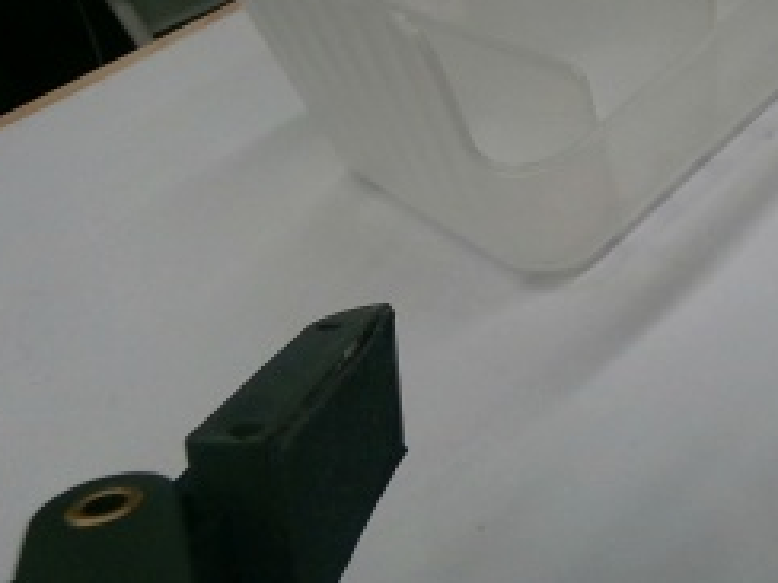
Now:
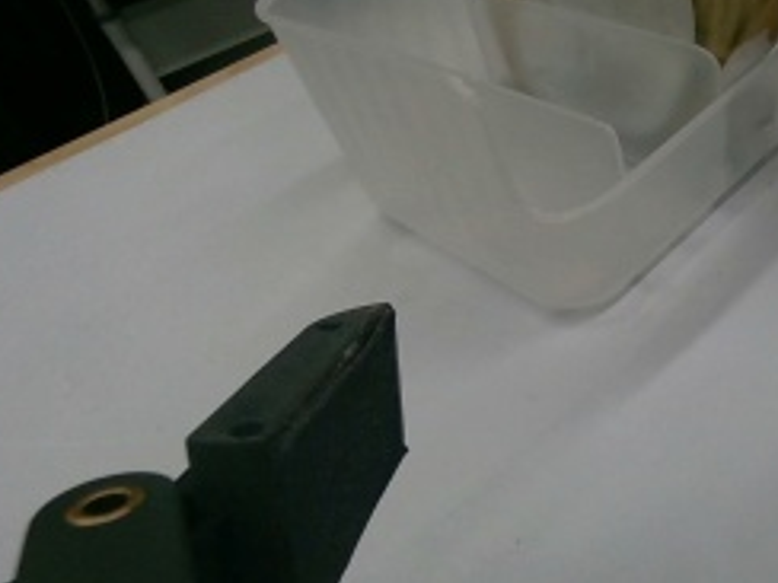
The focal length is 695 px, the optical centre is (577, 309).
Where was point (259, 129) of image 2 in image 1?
[229, 81]
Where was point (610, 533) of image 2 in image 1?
[580, 517]
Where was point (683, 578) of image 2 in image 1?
[657, 566]
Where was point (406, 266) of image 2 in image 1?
[375, 226]
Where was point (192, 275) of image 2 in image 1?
[153, 237]
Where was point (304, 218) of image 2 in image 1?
[271, 176]
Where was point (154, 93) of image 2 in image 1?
[150, 50]
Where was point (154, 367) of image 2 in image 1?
[109, 336]
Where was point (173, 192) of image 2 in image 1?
[137, 150]
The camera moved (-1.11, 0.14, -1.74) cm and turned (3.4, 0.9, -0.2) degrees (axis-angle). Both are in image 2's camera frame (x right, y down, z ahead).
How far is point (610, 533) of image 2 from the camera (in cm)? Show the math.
In image 1: (580, 517)
Lens distortion: small
Corrected for the turn = (580, 517) rotated by (-3.4, -0.9, 0.2) degrees = (568, 563)
Shift in x = 568 - 610 = -42 px
Pixels from centre = 568 - 577 = -9 px
Depth = (focal length · move right - pixels from centre · move ahead) / shift = (695 · (-1.11) - (-9) · (-1.74)) / (-42) = (-771.45 - 15.66) / (-42) = -787.11 / (-42) = 18.7 cm
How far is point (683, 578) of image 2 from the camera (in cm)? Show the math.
In image 1: (657, 566)
Lens distortion: small
Corrected for the turn = (657, 566) rotated by (-3.4, -0.9, 0.2) degrees = (647, 614)
Shift in x = 647 - 683 = -36 px
Pixels from centre = 647 - 577 = 70 px
Depth = (focal length · move right - pixels from centre · move ahead) / shift = (695 · (-1.11) - 70 · (-1.74)) / (-36) = (-771.45 - (-121.8)) / (-36) = -649.65 / (-36) = 18.0 cm
